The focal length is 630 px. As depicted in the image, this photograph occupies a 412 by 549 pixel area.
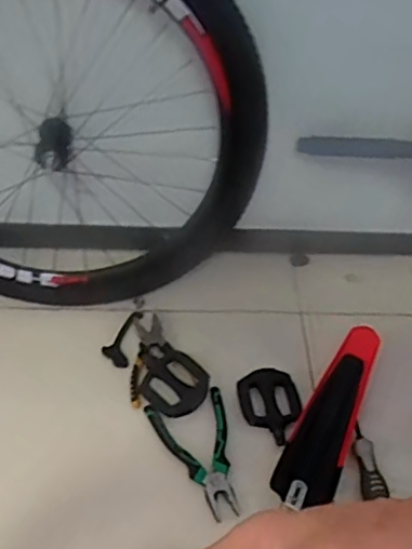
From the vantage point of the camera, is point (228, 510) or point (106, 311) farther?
point (106, 311)

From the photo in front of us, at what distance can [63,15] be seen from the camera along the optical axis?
0.715m

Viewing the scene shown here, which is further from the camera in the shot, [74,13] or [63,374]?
[63,374]

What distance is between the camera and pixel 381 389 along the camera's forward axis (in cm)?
92.0

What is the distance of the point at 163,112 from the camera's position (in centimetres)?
78.0

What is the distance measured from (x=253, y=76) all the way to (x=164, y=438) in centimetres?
47.0

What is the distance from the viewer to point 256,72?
764 millimetres

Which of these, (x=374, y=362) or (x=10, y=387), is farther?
(x=374, y=362)

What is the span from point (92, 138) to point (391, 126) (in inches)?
15.53

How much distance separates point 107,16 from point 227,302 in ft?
1.485

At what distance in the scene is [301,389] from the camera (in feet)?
3.049

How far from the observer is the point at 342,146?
87.4 cm

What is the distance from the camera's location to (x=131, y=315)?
0.973 metres

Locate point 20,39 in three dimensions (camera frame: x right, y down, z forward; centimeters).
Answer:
(-20.8, -25.9, 72.6)

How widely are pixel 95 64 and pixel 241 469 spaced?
0.537 m

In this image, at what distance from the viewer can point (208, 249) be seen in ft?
3.392

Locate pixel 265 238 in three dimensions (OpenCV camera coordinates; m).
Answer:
(0.094, -0.055, 1.037)

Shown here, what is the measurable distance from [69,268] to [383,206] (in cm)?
47.9

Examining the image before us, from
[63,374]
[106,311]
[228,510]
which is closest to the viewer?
[228,510]

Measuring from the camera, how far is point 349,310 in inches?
41.48

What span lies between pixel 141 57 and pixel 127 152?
0.380ft

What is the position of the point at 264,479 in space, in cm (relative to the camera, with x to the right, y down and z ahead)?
(7.7, 26.8, 80.0)

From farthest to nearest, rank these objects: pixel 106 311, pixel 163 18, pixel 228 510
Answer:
pixel 106 311
pixel 228 510
pixel 163 18
